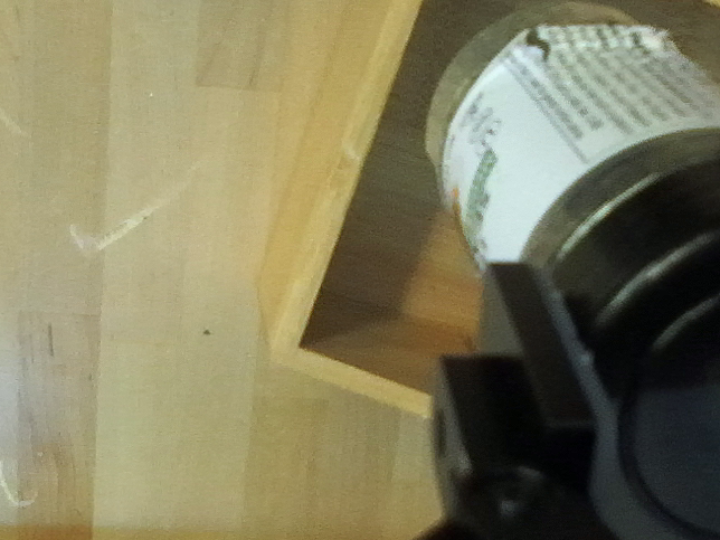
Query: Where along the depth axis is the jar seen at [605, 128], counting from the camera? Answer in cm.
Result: Approximately 18.0 centimeters.
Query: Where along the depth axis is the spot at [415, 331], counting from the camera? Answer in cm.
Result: Approximately 40.4 centimeters.
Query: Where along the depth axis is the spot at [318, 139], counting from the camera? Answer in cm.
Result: Approximately 37.3 centimeters.
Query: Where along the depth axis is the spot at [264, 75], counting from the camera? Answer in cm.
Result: Approximately 39.0 centimeters.
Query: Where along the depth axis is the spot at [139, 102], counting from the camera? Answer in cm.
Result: Approximately 38.7 centimeters.
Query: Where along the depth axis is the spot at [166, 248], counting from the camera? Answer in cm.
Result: Approximately 40.6 centimeters.
